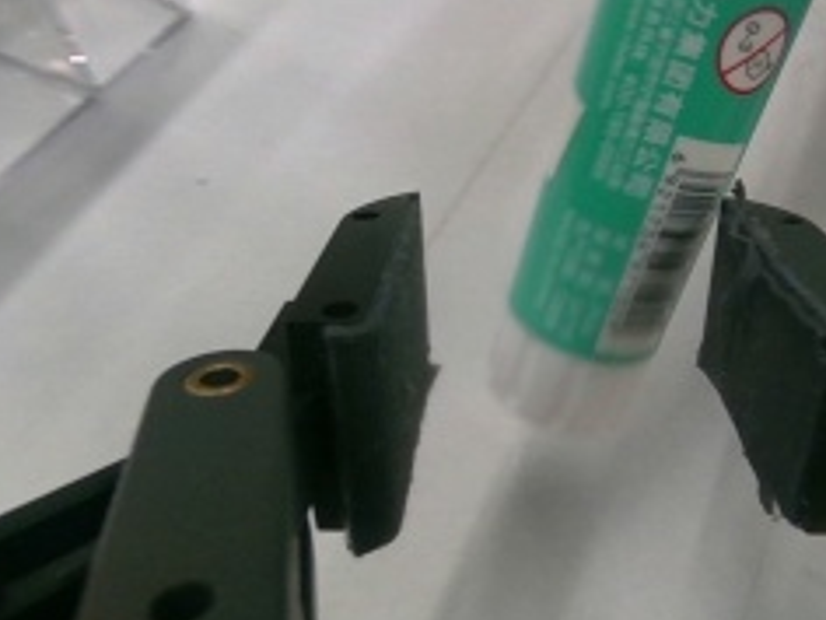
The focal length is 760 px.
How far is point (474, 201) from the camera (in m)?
0.188
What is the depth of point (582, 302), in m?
0.127
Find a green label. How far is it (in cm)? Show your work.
Position in the image: (684, 103)
Edges: (584, 118), (734, 175)
Span in pixels = √((734 − 584)² + (175 − 118)²) = 160 px
True span ≈ 2.4 cm
Depth = focal length × true span / span in pixels = 760 × 2.4 / 160 = 11.4 cm
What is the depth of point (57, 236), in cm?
17.7
